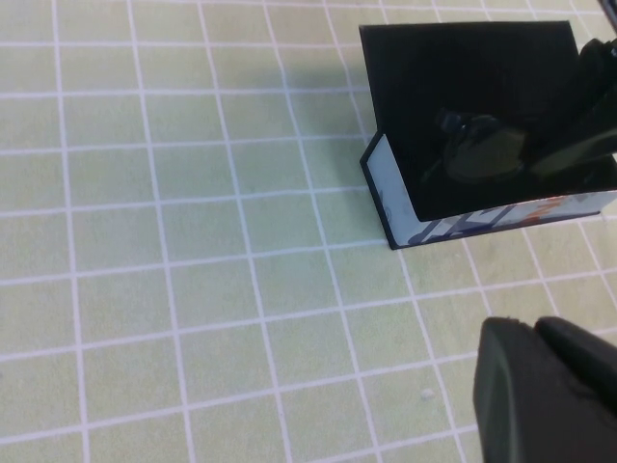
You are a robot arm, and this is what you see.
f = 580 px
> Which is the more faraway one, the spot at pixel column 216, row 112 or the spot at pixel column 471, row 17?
The spot at pixel column 471, row 17.
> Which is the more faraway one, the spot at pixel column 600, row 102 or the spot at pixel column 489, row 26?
The spot at pixel column 489, row 26.
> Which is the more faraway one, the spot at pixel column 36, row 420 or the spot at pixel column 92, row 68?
The spot at pixel column 92, row 68.
